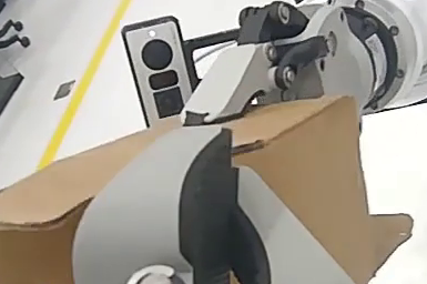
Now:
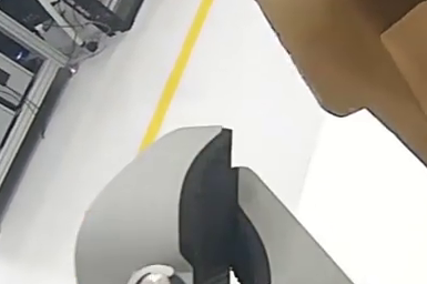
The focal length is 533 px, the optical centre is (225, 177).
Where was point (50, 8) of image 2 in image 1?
out of view
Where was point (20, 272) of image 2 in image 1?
out of view
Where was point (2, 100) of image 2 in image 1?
out of view
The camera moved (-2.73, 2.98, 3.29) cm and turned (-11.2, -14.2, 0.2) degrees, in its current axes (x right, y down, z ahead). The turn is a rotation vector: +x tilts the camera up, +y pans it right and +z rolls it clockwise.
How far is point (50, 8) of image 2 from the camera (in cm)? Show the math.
Same point in image 1: out of view, so can't triangulate
Estimated depth: about 299.8 cm
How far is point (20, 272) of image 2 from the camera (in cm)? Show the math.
Same point in image 1: out of view, so can't triangulate
Estimated depth: about 258.5 cm
